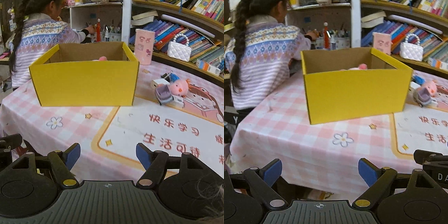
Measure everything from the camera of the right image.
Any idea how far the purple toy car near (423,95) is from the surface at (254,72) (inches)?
Best guess: 20.2 in.
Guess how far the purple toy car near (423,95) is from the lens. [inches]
14.1 in or so.
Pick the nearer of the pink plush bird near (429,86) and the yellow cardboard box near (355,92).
The yellow cardboard box, I think.
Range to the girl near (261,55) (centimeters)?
Roughly 39.4 cm.
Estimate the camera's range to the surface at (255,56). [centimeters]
Somewhere near 39.0 cm.
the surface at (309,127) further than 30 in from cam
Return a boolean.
False
